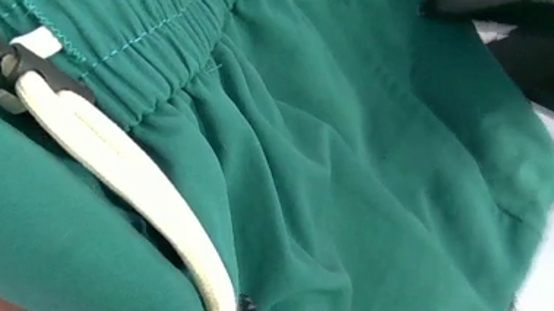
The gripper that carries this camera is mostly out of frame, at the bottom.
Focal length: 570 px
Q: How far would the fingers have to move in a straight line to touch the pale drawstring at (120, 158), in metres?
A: 0.056 meters
